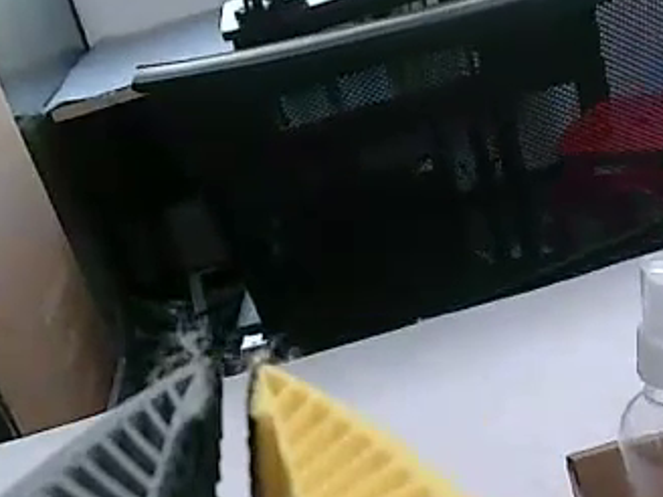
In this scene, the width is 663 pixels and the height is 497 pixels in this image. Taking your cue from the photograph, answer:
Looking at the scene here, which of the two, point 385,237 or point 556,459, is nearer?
point 556,459

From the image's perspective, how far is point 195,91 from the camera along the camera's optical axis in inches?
25.43

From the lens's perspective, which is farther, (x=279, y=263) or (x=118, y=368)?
(x=118, y=368)

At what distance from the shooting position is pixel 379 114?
674mm

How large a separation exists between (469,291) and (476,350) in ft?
0.72

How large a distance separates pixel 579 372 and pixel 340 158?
0.26 metres

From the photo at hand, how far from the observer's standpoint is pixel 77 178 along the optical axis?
1.98m

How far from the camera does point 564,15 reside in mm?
638

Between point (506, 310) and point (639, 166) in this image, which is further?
point (639, 166)

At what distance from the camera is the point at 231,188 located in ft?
2.34

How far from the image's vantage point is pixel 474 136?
0.70 m

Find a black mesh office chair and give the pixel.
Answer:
(492, 108)

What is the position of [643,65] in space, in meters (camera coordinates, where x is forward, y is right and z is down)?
(0.686, 0.233, -0.137)

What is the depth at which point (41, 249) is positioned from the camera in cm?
167.9

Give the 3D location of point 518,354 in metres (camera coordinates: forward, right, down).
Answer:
(0.559, 0.112, 0.063)

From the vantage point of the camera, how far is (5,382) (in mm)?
1432

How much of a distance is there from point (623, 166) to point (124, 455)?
0.70 metres

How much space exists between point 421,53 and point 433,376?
0.23 metres
